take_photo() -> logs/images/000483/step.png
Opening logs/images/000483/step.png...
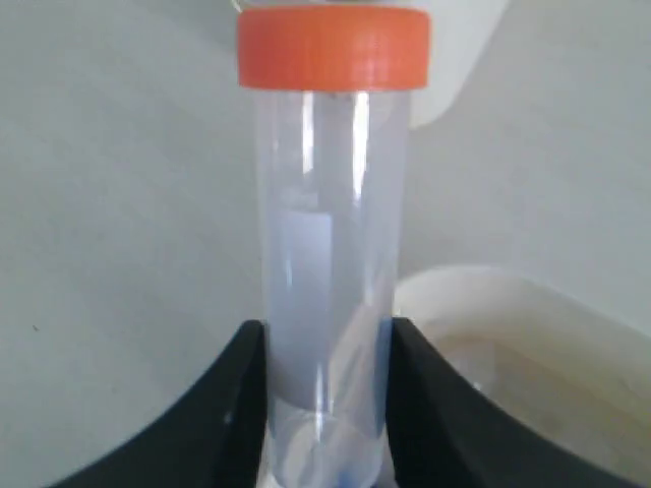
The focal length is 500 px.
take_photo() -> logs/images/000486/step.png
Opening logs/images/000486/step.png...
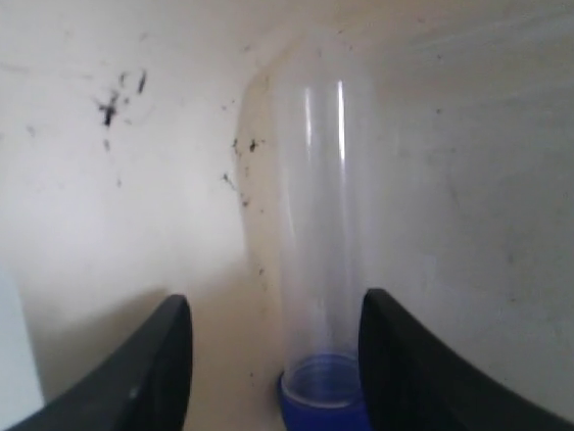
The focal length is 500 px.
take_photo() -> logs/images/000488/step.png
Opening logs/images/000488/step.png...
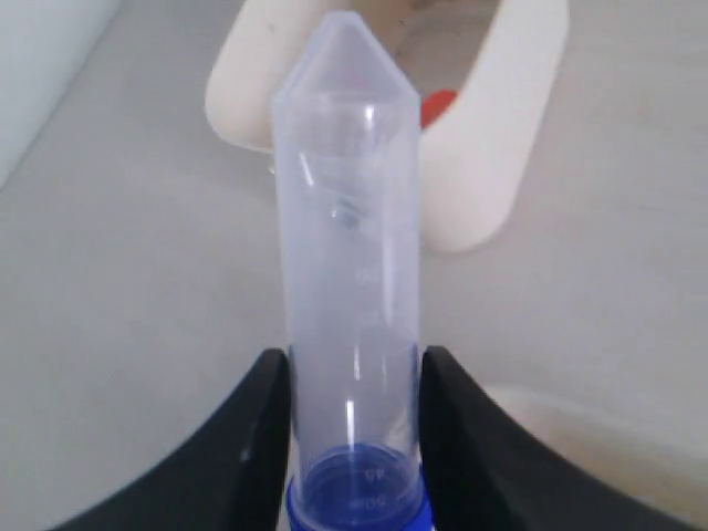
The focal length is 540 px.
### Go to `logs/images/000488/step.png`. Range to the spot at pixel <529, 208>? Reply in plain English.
The image puts the spot at pixel <529, 208> at a depth of 36.4 cm.

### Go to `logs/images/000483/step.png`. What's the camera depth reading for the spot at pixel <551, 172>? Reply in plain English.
The depth at the spot at pixel <551, 172> is 32.5 cm.

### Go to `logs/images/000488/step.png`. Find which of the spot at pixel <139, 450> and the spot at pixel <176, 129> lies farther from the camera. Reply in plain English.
Looking at the spot at pixel <139, 450> and the spot at pixel <176, 129>, the one further back is the spot at pixel <176, 129>.

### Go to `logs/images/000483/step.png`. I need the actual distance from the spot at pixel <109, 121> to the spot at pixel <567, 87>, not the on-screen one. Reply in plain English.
The straight-line distance between the spot at pixel <109, 121> and the spot at pixel <567, 87> is 35.6 cm.

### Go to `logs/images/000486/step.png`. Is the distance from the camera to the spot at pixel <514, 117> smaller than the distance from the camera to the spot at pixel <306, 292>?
yes

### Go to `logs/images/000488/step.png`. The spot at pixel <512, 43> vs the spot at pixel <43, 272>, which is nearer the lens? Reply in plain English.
Between the spot at pixel <512, 43> and the spot at pixel <43, 272>, the one that comes first in depth is the spot at pixel <512, 43>.

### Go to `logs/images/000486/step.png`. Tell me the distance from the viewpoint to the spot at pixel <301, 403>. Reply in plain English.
In camera coordinates, the spot at pixel <301, 403> has a depth of 14.8 cm.

